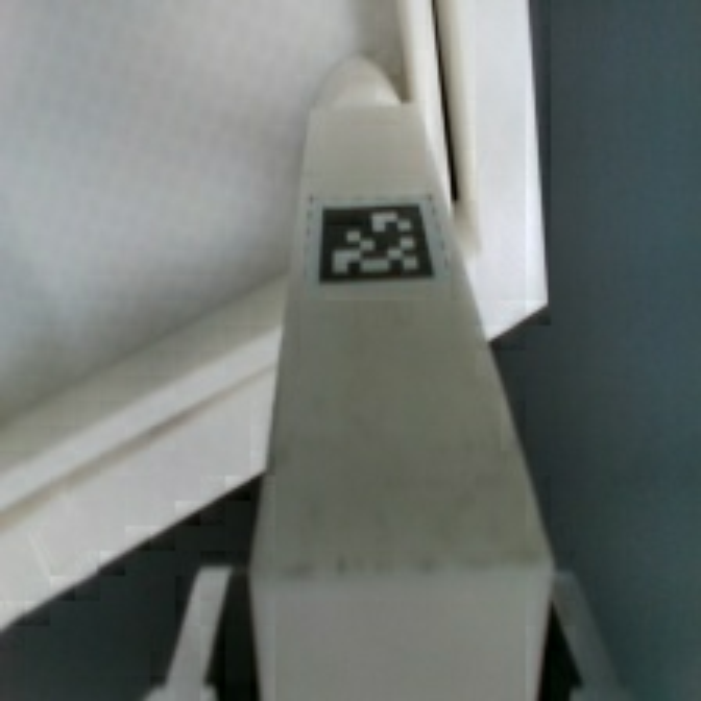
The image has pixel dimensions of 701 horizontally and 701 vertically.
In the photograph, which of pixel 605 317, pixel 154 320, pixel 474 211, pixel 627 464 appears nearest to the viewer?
pixel 474 211

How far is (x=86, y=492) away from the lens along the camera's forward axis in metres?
0.176

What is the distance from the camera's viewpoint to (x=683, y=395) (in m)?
0.225

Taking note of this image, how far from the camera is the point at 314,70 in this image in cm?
17.0

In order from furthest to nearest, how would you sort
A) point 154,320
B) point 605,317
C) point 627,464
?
point 627,464, point 605,317, point 154,320

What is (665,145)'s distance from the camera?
0.192 meters

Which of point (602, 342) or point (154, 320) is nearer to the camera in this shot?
point (154, 320)

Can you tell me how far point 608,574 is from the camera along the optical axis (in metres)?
0.250

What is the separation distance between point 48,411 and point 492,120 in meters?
0.175

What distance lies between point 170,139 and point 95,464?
0.069 metres

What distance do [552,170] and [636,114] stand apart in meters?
0.033

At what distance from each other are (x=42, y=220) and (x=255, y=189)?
75 millimetres

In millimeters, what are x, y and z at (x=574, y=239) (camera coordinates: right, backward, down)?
(88, -199, -24)

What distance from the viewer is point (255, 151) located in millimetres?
176

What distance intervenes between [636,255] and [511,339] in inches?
2.10

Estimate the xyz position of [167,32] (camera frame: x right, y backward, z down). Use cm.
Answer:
(-6.2, -16.3, -5.8)

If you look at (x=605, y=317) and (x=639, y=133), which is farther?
(x=605, y=317)

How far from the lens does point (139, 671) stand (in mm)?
240

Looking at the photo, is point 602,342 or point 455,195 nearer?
point 455,195

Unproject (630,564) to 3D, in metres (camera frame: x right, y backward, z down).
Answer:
(0.138, -0.250, 0.062)

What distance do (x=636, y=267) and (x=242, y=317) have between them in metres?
0.160

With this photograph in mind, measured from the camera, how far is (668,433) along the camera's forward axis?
230 mm

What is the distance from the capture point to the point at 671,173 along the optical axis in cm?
19.6
